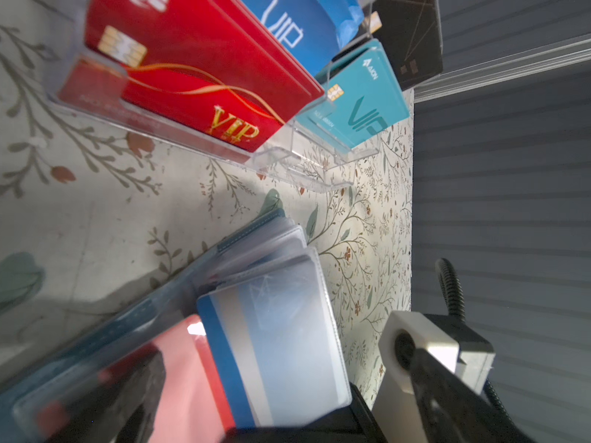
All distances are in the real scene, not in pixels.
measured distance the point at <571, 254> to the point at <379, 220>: 17.7 inches
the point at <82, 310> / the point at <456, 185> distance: 29.4 inches
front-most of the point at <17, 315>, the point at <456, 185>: The point at <17, 315>
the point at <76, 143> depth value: 3.4 inches
